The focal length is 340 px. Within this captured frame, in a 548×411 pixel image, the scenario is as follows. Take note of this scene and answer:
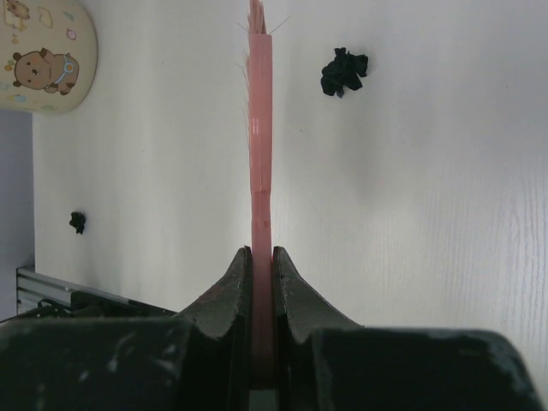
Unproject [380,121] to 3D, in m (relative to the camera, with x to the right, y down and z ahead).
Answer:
(0.116, -0.095, 0.363)

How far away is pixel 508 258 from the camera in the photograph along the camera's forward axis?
315mm

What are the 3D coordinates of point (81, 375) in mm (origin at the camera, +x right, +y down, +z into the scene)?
(-18, 16, 31)

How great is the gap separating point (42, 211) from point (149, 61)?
40.2cm

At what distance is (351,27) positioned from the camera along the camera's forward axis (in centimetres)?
37.2

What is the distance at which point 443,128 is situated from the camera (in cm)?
33.5

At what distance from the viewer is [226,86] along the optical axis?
0.456 m

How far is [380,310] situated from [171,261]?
1.034 ft

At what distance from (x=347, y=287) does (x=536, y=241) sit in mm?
188

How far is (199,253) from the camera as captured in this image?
0.492m

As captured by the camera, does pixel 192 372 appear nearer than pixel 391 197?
Yes

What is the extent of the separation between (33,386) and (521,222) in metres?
0.376

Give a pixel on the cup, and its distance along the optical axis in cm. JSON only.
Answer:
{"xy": [47, 56], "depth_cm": 49.8}

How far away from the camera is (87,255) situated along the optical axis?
2.027ft

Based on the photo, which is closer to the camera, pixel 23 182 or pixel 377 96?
pixel 377 96

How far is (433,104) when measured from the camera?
33.8 cm

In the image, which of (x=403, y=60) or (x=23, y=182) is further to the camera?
(x=23, y=182)

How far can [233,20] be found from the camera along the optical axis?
1.461 feet
